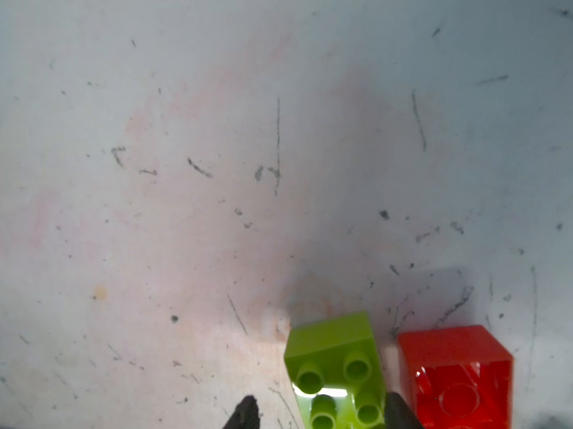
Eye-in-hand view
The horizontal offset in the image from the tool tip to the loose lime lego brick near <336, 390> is 0.3 in right.
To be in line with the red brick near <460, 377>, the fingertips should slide 1.9 in right.
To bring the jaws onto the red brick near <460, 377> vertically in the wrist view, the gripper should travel 0.5 in up.
